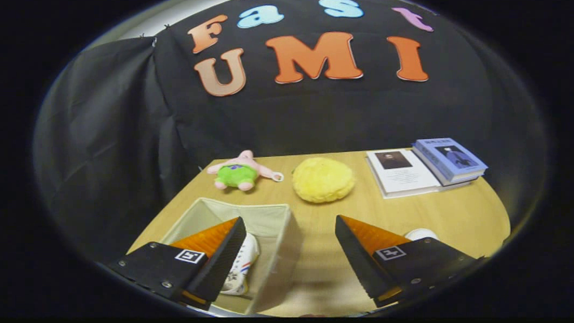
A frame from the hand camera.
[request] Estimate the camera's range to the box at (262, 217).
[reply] Roughly 23.5 cm.
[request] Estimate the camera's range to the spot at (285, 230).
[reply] Roughly 18.3 cm.
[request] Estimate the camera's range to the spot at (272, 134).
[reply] Roughly 60.4 cm.
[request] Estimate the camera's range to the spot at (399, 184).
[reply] Roughly 30.6 cm.
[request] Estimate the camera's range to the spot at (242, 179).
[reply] Roughly 38.8 cm.
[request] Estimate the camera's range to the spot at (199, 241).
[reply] Roughly 9.1 cm.
